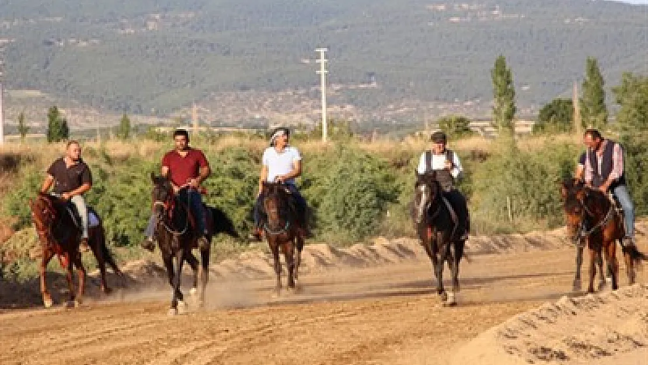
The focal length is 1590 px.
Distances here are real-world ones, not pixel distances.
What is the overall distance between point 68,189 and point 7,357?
7.98 m

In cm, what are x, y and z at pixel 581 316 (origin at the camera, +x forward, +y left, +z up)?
(1778, -288, -150)

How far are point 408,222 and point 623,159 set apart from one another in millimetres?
22174

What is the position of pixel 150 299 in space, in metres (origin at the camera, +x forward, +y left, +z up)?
(24.80, 2.70, -1.82)

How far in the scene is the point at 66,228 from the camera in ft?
78.3

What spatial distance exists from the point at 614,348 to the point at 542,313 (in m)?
1.43

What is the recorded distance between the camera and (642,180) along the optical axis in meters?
55.2

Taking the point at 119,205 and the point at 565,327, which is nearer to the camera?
the point at 565,327

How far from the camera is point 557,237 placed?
40.9 metres

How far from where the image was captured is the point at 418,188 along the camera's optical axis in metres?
21.8

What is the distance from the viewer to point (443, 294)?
846 inches

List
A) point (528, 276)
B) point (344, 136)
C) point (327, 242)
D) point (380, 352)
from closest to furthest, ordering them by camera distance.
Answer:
point (380, 352) < point (528, 276) < point (327, 242) < point (344, 136)

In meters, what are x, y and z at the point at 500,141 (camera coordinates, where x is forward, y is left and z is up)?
(62.31, -6.88, 1.60)

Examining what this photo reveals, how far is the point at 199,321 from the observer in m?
19.9

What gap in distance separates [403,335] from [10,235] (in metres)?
33.7

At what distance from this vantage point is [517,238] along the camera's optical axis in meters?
40.1

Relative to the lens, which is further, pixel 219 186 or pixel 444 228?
pixel 219 186

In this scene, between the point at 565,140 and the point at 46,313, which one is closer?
the point at 46,313

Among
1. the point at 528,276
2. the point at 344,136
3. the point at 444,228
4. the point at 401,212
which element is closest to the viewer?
the point at 444,228

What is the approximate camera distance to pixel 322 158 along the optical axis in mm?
59062

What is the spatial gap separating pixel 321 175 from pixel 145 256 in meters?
21.3

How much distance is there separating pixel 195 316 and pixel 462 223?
4.31 metres

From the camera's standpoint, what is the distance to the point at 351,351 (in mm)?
16312
